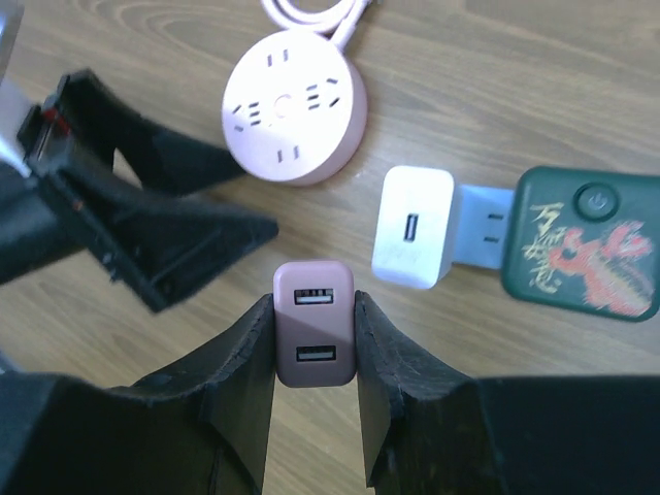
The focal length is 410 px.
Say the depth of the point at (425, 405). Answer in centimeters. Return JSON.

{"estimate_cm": 3.3}

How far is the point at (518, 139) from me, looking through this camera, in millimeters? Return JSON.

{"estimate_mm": 242}

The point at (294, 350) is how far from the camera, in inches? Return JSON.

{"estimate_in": 3.7}

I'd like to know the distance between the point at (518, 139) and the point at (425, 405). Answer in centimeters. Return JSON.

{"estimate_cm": 24.7}

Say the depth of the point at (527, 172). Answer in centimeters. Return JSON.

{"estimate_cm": 16.7}

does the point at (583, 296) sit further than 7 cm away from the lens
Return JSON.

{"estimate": true}

